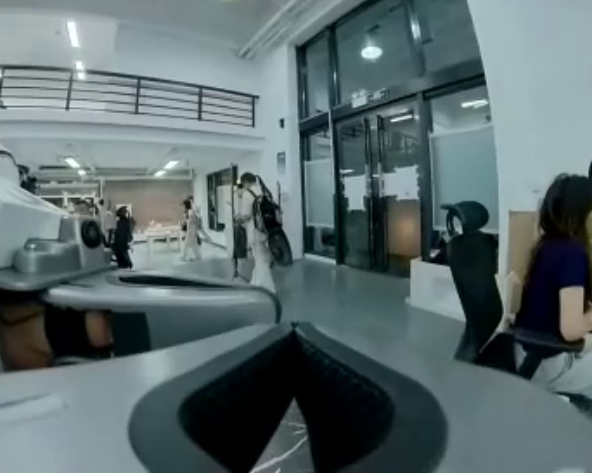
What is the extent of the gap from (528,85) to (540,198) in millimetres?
1142

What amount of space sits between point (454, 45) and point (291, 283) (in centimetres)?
409.1

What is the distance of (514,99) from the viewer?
1.932 meters

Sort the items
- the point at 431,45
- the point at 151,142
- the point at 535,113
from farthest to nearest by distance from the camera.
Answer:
the point at 151,142 → the point at 431,45 → the point at 535,113

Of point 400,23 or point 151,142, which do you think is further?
point 151,142

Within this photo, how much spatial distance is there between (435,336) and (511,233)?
51.91 inches

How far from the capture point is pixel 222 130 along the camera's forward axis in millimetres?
5201

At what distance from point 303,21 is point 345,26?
2.771 feet

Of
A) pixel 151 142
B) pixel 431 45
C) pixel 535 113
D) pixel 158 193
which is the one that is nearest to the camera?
pixel 535 113

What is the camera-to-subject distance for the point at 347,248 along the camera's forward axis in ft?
15.165

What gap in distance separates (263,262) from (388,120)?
2.758 metres

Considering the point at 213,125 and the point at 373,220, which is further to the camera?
the point at 213,125

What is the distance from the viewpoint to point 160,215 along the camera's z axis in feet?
25.415

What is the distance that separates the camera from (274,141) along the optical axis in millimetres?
5415

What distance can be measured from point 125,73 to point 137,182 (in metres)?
3.896

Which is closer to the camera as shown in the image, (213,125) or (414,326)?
(414,326)

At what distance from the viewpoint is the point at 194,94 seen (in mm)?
4778

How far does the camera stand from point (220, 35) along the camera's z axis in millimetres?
4656

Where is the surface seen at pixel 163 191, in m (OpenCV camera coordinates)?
(-4.218, -1.335, 7.683)

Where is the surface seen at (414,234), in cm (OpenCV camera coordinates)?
(168.1, 0.8, 351.9)

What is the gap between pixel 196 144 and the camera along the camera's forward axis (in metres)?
5.003

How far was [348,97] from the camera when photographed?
162.31 inches

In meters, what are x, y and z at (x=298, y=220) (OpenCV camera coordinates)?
(0.051, -0.320, 5.389)
